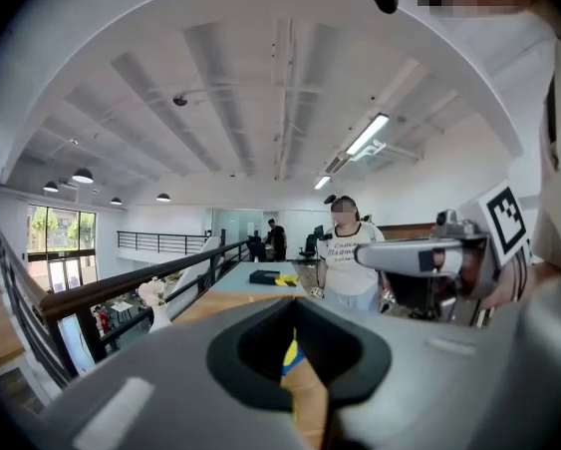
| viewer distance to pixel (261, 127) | 3.22 meters. |
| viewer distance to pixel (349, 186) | 5.60 meters. |
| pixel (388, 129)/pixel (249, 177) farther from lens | Pixel (249, 177). |
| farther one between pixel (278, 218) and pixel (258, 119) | Pixel (278, 218). |
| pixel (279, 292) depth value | 1.17 meters. |
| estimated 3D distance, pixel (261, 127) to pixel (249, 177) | 2.90 meters. |
